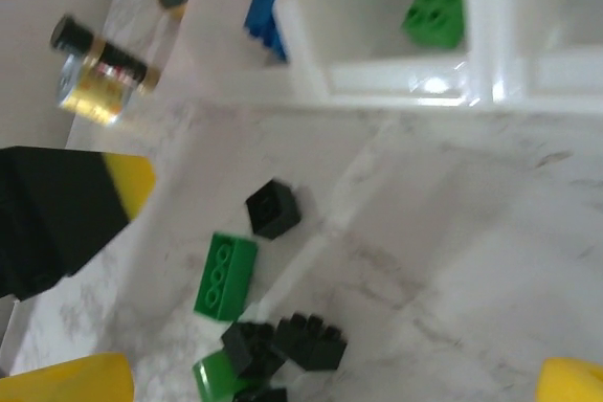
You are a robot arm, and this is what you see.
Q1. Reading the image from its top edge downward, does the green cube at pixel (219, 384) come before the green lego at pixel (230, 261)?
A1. no

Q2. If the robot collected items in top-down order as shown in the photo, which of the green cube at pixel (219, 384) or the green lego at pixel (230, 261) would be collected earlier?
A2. the green lego

